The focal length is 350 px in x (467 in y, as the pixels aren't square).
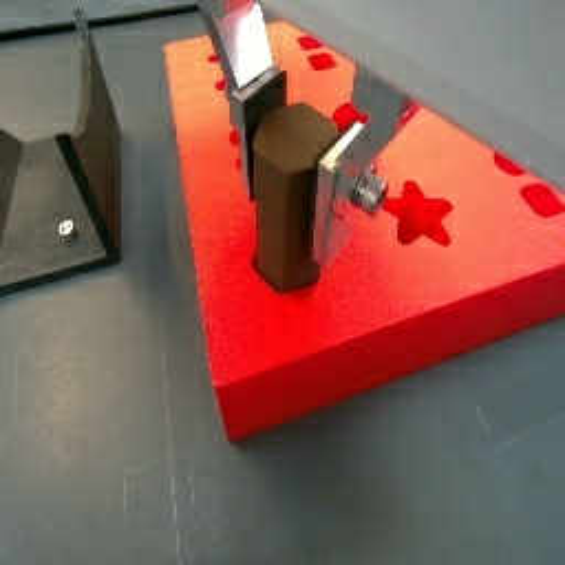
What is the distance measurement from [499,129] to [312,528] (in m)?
0.142

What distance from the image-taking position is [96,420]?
7.02 inches

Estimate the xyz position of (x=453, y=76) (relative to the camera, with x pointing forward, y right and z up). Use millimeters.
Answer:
(62, 32, 28)

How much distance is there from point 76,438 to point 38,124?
0.781 feet

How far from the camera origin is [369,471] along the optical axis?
0.166 meters

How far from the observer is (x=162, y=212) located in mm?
250

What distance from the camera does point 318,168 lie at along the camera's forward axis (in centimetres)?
11.0

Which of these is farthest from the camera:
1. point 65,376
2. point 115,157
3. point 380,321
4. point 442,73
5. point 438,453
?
point 115,157

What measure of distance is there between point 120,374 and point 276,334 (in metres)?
0.102

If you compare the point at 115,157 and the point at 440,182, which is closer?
the point at 440,182

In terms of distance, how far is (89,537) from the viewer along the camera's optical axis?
153 mm

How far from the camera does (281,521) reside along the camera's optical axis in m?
0.156

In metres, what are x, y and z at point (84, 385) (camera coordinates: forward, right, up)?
(0.187, -0.105, -0.042)

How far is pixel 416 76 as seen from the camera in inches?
2.66

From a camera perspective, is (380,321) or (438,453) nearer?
(380,321)

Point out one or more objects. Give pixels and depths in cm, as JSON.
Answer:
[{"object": "peg", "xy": [274, 221], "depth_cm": 13.1}, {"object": "dark fixture", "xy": [45, 177], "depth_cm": 26.0}]

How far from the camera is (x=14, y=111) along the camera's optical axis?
1.032 feet

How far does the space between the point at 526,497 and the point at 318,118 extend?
16.1 centimetres
